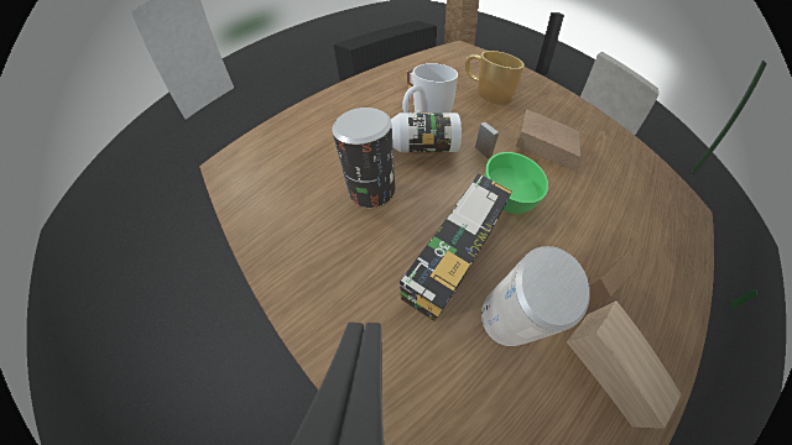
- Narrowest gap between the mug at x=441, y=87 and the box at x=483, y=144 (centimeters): 7
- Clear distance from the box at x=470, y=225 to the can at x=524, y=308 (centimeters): 4
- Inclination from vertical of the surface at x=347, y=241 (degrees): 90
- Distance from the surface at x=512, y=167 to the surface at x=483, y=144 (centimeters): 6
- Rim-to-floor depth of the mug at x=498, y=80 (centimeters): 9
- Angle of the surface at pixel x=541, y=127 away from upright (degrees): 90
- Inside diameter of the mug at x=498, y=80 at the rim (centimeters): 8
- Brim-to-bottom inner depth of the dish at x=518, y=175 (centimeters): 3
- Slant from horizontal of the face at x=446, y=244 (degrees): 0
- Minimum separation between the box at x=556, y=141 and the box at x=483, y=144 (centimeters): 6
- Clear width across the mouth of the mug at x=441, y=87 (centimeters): 7
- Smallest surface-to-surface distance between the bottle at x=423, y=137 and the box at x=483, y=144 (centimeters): 4
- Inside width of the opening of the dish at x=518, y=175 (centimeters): 9
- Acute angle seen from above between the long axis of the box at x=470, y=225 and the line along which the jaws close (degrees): 53
